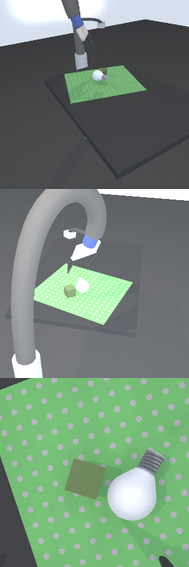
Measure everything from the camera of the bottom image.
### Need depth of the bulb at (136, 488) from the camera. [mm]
215

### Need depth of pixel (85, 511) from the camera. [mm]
270

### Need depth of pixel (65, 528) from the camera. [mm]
270

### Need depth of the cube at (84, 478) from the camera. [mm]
231

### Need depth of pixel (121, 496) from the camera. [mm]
217

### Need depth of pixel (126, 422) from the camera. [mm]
272

